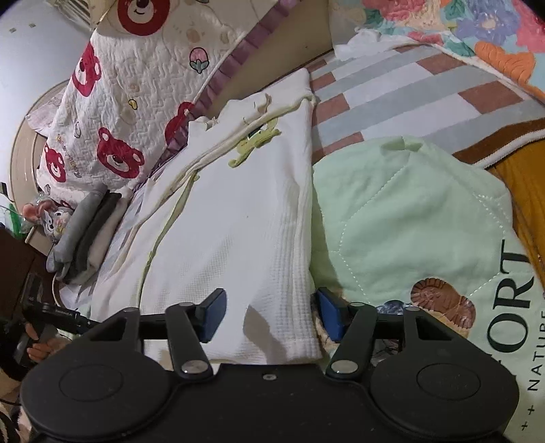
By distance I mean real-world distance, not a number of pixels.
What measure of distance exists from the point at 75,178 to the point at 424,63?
4.456 ft

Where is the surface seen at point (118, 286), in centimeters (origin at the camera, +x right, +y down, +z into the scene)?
(-27.5, 9.8, 38.6)

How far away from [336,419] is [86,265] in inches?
34.12

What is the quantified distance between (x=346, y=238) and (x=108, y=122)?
93.2 centimetres

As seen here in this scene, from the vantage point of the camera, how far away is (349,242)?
160mm

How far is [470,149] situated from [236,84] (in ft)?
2.073

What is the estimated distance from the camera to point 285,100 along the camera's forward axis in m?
0.406

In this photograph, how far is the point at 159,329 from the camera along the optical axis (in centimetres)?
8.4

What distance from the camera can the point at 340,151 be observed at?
199 millimetres

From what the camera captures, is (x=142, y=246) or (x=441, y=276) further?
(x=142, y=246)

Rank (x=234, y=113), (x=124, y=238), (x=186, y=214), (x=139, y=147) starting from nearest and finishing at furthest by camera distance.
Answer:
(x=186, y=214)
(x=234, y=113)
(x=124, y=238)
(x=139, y=147)

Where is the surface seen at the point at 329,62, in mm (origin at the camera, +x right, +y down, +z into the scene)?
(134, -380, 455)

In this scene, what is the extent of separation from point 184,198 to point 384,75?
1.309 feet

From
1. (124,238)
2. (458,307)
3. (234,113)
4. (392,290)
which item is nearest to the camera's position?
(458,307)

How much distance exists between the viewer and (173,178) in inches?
20.59

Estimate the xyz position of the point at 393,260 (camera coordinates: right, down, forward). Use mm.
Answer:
(72, 16, 133)

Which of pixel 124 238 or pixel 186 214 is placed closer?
pixel 186 214

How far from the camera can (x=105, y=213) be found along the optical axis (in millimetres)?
773

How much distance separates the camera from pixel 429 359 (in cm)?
5.1

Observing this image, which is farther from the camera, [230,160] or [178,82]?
[178,82]

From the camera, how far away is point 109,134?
29.31 inches

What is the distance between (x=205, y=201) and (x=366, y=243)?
27.3 centimetres

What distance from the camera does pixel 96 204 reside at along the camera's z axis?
0.755 metres
